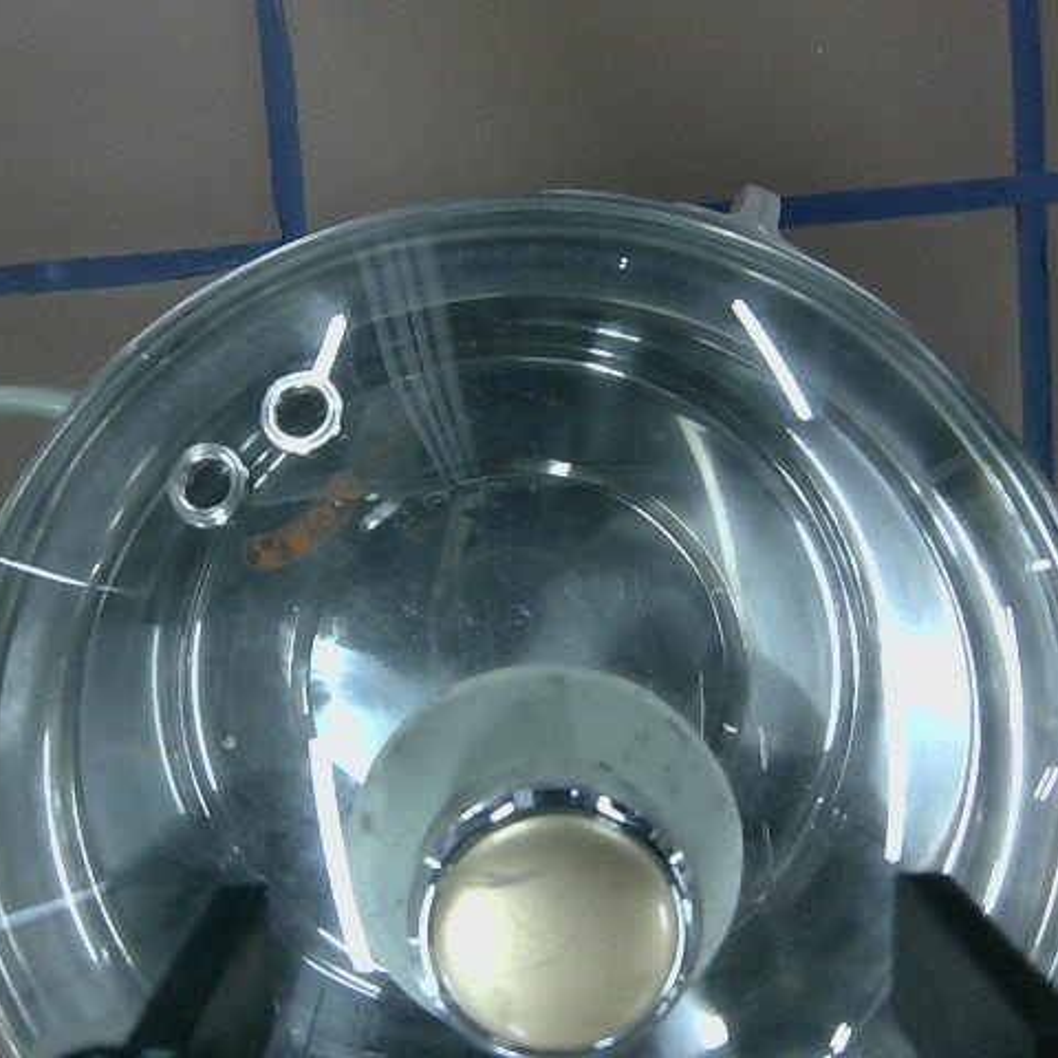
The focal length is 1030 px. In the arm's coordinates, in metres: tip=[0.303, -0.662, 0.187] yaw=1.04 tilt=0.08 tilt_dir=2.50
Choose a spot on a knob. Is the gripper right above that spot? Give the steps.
Knob: pixel (552, 911)
Going straight down, the gripper lands at: (573, 898)
Offset right in the picture ≈ -0.003 m
Offset up in the picture ≈ 0.002 m
Picture right, in the arm's axes = (cos(yaw), sin(yaw)) = (cos(1.04), sin(1.04)) = (0.506, 0.862)
Picture up, in the arm's axes = (-sin(yaw), cos(yaw)) = (-0.862, 0.506)
Move = offset right × picture right + offset up × picture up = -0.003 × (0.506, 0.862) + 0.002 × (-0.862, 0.506) = (-0.003, -0.002) m
Goal = tip + move = (0.303, -0.662) + (-0.003, -0.002) = (0.300, -0.664) m
Distance to move = √((-0.003)² + (-0.002)²) = 0.004 m
Lined up (within 0.02 m)? 0.004 < 0.02, so yes
